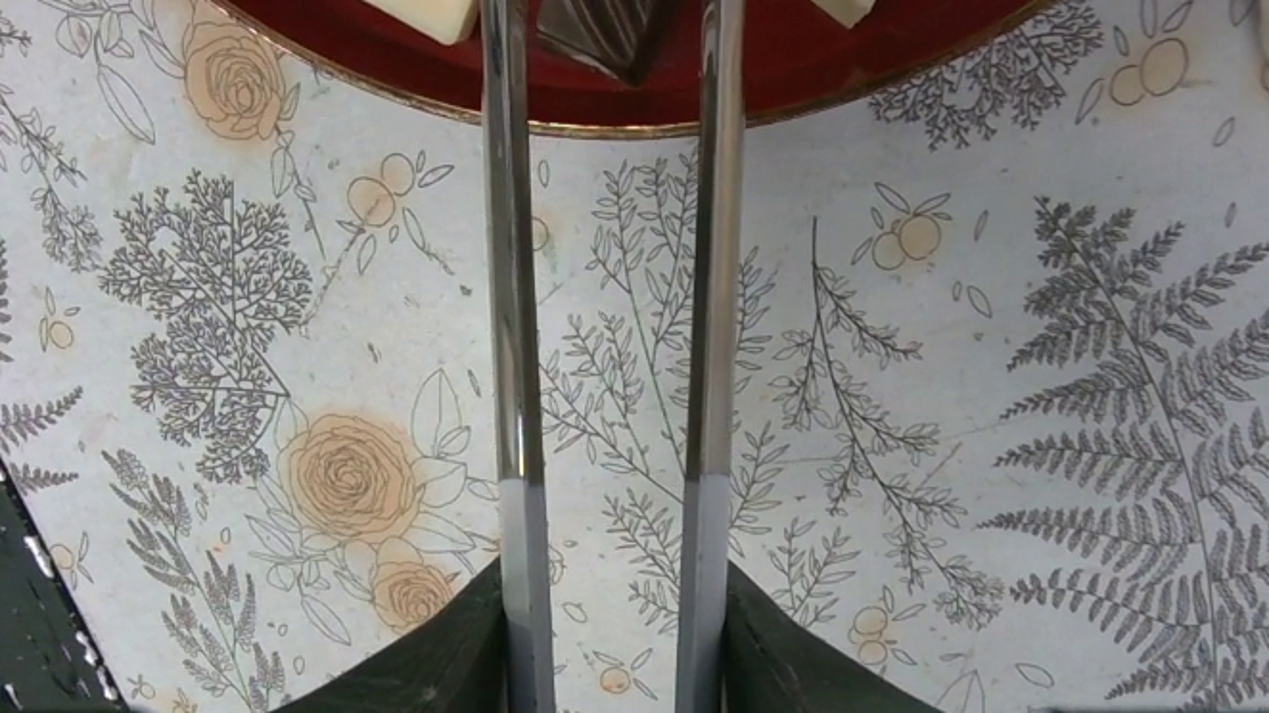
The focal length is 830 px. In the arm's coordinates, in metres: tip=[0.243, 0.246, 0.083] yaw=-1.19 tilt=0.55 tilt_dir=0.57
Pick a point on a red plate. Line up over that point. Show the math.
Red plate: pixel (817, 66)
Spot straight below the gripper: (650, 441)
Error right in the picture ≈ 0.036 m
Error up in the picture ≈ 0.089 m
Picture right, in the arm's axes = (cos(yaw), sin(yaw)) = (cos(-1.19), sin(-1.19)) = (0.372, -0.928)
Picture up, in the arm's axes = (-sin(yaw), cos(yaw)) = (0.928, 0.372)
Move = error right × picture right + error up × picture up = 0.036 × (0.372, -0.928) + 0.089 × (0.928, 0.372) = (0.096, 0.000) m
New position = tip + move = (0.243, 0.246) + (0.096, 0.000) = (0.339, 0.246) m
Length of the move = √(0.096² + 0.000²) = 0.096 m
Lined up before moving (within 0.02 m)? 0.096 ≥ 0.02, so no
